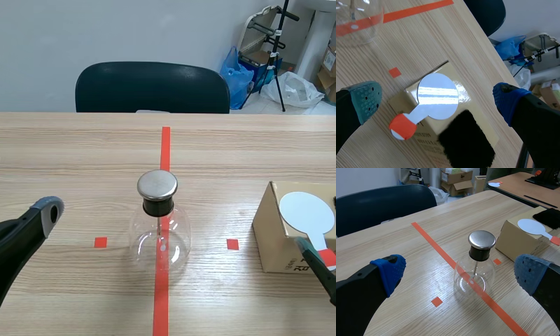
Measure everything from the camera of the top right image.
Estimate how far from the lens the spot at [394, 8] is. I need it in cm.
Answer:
I'd estimate 32.6 centimetres.
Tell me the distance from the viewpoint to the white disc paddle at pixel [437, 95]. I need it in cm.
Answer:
Depth: 20.2 centimetres.
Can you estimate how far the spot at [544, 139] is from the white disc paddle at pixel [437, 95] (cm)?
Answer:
About 14.9 centimetres, straight-line.
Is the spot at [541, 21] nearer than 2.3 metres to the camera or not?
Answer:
yes
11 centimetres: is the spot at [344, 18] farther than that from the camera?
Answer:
yes
